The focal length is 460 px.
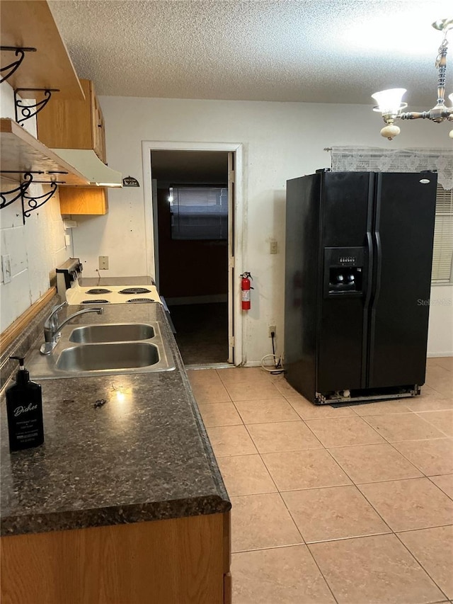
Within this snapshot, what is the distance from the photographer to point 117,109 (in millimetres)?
3734

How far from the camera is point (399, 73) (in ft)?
10.4

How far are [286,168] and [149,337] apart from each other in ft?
8.18

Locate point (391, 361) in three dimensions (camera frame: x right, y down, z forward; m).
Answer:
(1.29, 0.46, 3.54)

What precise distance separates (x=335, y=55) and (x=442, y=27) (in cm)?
67

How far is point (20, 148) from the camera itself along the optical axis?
3.36ft

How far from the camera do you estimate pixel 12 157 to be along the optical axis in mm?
1201

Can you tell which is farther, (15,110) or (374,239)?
(374,239)

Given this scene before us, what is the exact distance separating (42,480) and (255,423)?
2369 mm

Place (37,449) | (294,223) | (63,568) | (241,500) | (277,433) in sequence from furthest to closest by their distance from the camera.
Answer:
(294,223), (277,433), (241,500), (37,449), (63,568)

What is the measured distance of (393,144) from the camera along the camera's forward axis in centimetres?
420

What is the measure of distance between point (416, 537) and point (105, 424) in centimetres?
161

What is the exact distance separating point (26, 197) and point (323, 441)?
221 cm

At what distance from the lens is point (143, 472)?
960 mm

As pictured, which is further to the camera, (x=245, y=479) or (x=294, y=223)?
(x=294, y=223)

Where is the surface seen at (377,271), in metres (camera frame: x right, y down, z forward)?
(1.12, -0.23, 3.38)

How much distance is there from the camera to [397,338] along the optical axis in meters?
3.53

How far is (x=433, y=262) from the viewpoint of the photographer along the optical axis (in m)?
4.52

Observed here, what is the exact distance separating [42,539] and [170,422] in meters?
0.42

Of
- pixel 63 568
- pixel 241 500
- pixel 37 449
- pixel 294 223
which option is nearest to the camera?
pixel 63 568

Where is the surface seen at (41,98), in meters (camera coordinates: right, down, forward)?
(-0.72, -0.79, 1.76)

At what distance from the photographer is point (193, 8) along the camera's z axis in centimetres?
215

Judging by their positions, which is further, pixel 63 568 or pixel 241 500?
pixel 241 500
